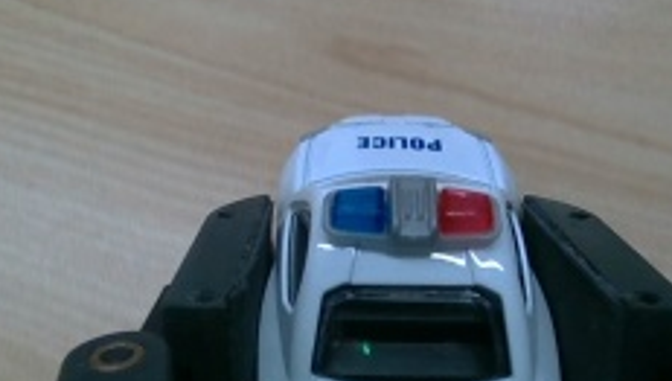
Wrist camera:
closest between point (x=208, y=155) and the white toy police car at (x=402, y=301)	the white toy police car at (x=402, y=301)
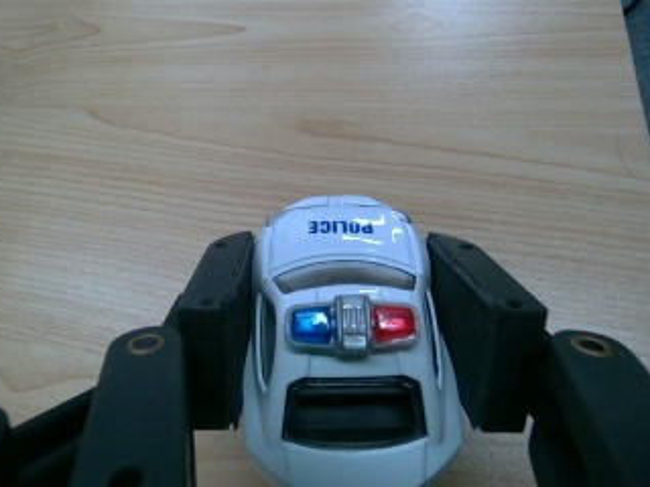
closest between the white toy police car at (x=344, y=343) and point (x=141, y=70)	the white toy police car at (x=344, y=343)
